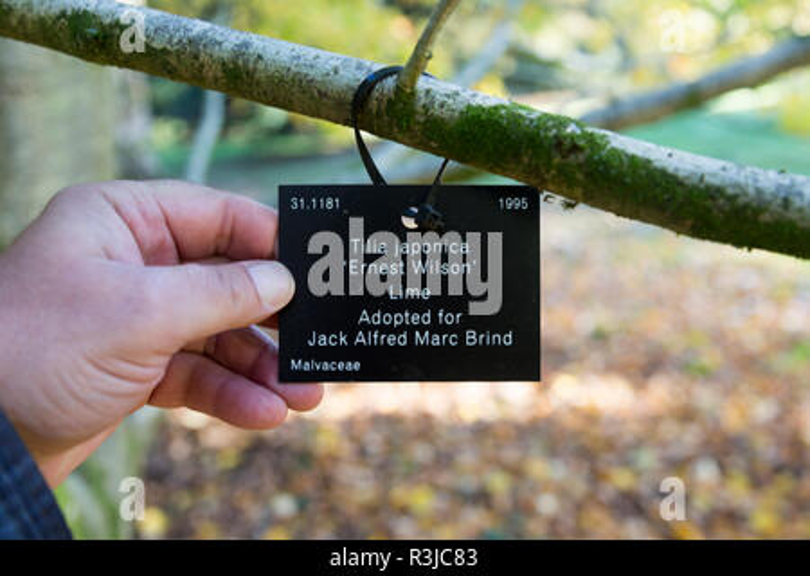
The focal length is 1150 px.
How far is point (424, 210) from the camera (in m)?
0.387
